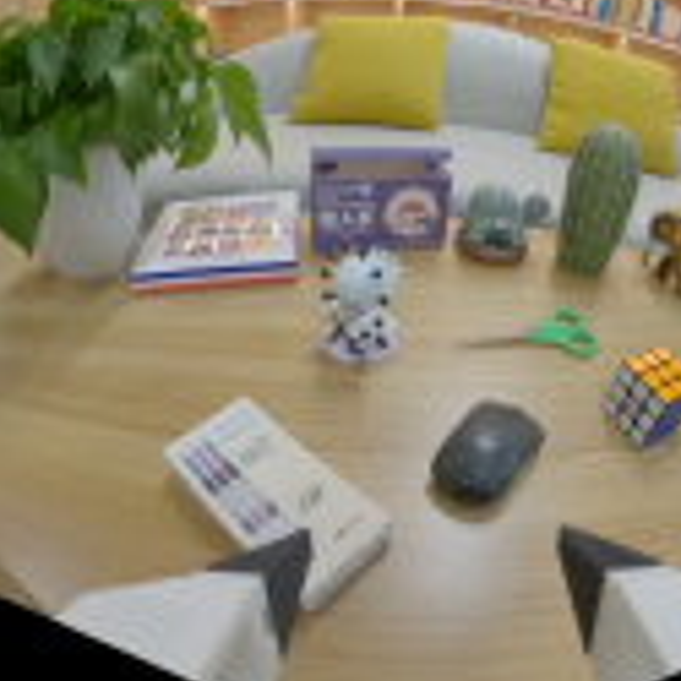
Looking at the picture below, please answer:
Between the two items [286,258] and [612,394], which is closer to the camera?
[612,394]

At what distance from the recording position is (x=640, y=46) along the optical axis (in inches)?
70.13

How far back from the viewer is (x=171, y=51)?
0.440m

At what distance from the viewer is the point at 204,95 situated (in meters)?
0.473

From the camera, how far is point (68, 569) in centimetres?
25.1

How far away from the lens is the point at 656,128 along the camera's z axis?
975 millimetres

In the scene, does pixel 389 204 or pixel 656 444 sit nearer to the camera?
pixel 656 444

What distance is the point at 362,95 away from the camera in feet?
3.742

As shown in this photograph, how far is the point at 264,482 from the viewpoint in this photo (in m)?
0.286

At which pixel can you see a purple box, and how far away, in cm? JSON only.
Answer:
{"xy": [378, 204], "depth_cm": 51.9}

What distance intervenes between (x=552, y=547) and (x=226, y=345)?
314mm

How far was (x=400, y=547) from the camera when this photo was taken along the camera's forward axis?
0.273 meters

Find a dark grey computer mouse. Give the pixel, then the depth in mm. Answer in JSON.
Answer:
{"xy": [487, 454], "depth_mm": 287}

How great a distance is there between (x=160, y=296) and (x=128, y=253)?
0.091 meters

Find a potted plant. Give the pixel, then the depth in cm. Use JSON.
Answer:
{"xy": [73, 117], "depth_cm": 33.7}

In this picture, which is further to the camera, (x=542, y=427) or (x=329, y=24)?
(x=329, y=24)

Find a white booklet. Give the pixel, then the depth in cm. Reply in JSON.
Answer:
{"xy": [275, 487], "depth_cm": 28.3}

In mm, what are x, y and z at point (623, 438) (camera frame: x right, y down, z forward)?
(218, 82, 321)

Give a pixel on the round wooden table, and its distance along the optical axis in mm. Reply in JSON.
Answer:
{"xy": [117, 378], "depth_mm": 394}

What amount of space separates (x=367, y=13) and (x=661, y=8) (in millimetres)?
1585

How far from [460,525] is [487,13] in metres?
2.463

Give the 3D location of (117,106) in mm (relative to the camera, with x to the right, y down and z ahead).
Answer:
(-198, -188, 333)
